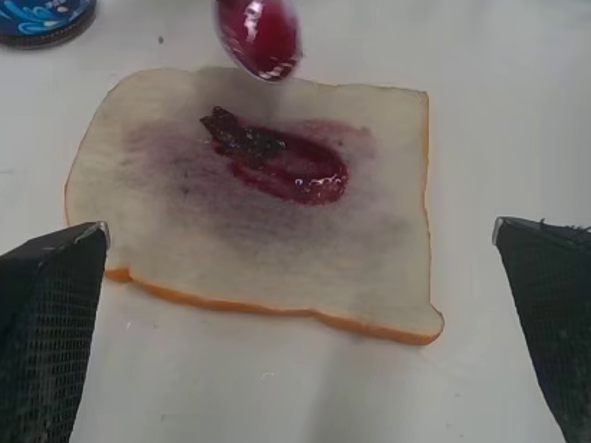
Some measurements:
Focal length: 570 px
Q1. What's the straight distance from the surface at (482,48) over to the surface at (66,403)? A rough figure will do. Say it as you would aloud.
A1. Twenty-five centimetres.

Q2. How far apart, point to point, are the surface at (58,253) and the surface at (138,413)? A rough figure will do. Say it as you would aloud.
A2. Eleven centimetres.

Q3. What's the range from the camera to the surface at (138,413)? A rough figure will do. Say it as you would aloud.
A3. Seventeen centimetres.

